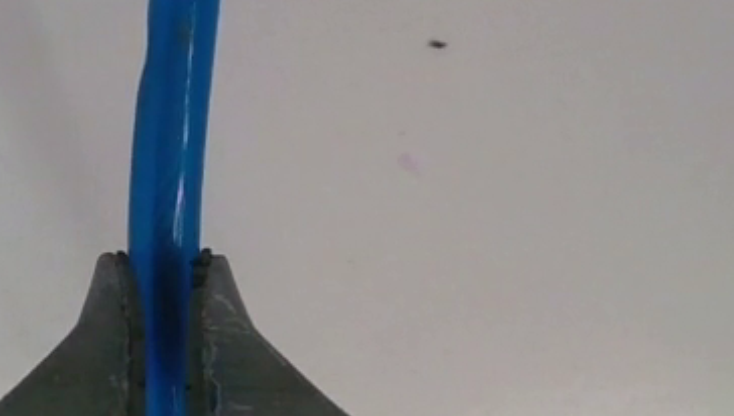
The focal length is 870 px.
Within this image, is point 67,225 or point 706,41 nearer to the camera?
point 67,225

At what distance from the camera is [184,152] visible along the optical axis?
13.3 centimetres

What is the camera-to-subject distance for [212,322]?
4.24 inches

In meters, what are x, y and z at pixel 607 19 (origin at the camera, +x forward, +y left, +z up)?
(0.373, -0.094, 0.077)

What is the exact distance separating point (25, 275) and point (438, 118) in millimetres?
173

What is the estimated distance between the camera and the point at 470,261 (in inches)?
14.00

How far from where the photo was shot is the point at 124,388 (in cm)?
8.7

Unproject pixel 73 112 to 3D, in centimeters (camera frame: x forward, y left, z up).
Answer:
(32.2, 11.4, 3.7)

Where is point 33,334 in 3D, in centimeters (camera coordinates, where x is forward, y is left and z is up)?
(31.5, 12.7, -4.9)

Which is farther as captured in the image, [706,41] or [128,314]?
[706,41]

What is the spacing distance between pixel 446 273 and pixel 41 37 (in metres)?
0.184

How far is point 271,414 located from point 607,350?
0.305 metres

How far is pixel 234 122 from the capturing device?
0.337 meters

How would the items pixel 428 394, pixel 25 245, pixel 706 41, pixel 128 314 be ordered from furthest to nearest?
pixel 706 41 > pixel 428 394 > pixel 25 245 > pixel 128 314

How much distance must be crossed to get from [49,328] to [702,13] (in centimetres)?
29.0

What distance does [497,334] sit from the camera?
0.357 metres

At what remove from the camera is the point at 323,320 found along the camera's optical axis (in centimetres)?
34.1

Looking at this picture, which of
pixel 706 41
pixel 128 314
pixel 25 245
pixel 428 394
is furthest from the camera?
pixel 706 41

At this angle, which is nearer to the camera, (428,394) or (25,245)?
(25,245)

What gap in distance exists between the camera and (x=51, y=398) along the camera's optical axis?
8.0 cm

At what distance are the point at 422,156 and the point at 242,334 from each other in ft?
0.836

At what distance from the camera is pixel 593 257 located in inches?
14.44

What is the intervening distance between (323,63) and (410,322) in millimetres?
106
